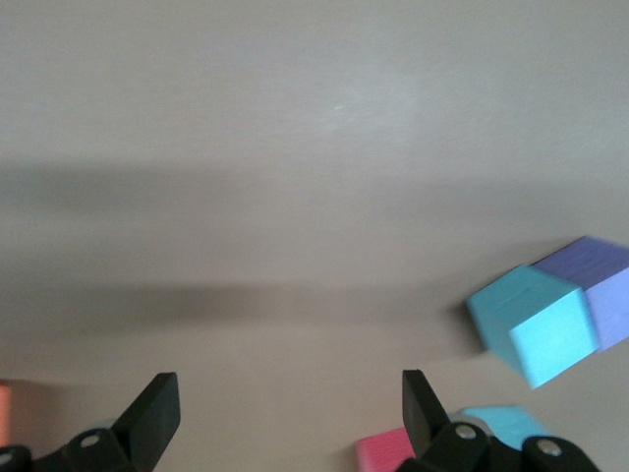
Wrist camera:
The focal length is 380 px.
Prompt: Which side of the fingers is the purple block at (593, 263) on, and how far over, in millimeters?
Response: 235 mm to the right.

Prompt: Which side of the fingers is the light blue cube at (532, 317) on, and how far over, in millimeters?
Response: 169 mm to the right.

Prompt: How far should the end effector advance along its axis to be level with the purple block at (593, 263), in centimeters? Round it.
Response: Approx. 14 cm.

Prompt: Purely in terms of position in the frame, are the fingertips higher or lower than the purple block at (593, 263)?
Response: Lower.

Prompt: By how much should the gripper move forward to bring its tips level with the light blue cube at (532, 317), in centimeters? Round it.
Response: Approx. 11 cm.

